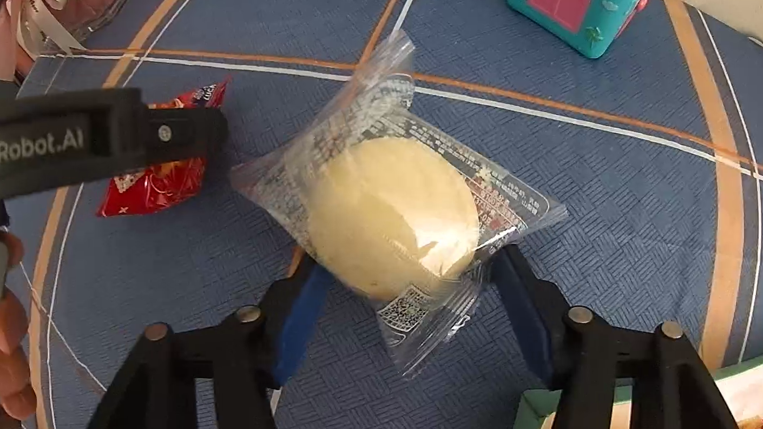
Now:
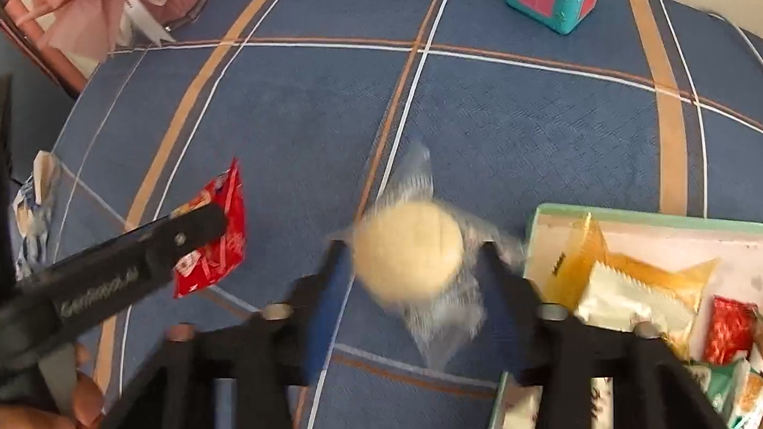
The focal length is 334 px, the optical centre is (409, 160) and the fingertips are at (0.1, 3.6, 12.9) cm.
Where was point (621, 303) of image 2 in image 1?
out of view
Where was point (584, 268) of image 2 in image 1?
out of view
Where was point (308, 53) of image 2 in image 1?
[209, 78]
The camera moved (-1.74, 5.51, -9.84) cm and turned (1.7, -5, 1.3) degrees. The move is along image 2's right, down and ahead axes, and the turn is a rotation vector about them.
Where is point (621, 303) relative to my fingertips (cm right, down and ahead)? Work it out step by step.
Same point in image 1: out of view, so can't triangulate
Depth ≈ 11.7 cm
Right of the camera ≈ 9.5 cm
Down from the camera ≈ 6.4 cm
From the fingertips = (right, down, depth) − fingertips = (9.5, 6.4, 11.7) − (0.1, 3.6, 12.9) = (9.4, 2.8, -1.2) cm
Would the fingertips close on that exact spot? no
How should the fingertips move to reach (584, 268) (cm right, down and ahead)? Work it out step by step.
Same point in image 1: out of view, so can't triangulate
Depth ≈ 13.7 cm
Right of the camera ≈ 8.3 cm
Down from the camera ≈ 5.1 cm
From the fingertips = (right, down, depth) − fingertips = (8.3, 5.1, 13.7) − (0.1, 3.6, 12.9) = (8.2, 1.5, 0.8) cm
Would the fingertips close on that exact spot? no
